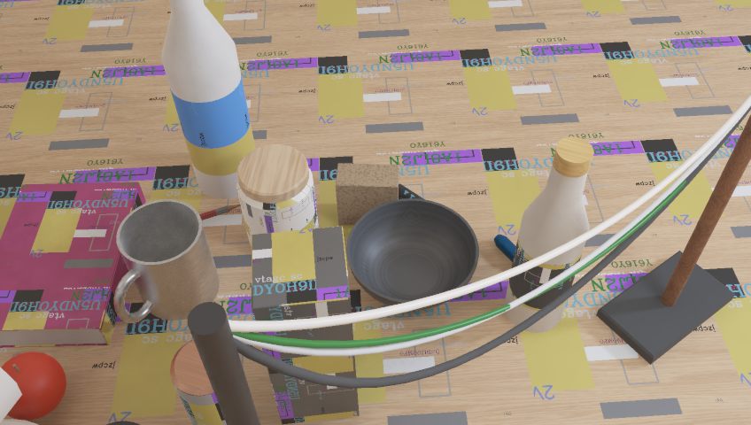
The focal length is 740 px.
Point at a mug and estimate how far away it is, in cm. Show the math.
Location: (173, 276)
Edges: (160, 200), (168, 319)
Apparent size = sqrt((168 - 160)**2 + (319 - 200)**2) = 119 px
True size ~ 12.2 cm
Depth = focal length * true size / apparent size = 740 * 12.2 / 119 = 75.9 cm
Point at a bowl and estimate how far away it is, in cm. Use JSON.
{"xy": [412, 251], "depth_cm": 81.7}
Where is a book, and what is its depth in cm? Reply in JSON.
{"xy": [63, 263], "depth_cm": 77.8}
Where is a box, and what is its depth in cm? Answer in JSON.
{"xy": [305, 290], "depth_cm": 55.1}
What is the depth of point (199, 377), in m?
0.576
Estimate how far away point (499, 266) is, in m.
0.807
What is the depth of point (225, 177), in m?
0.851
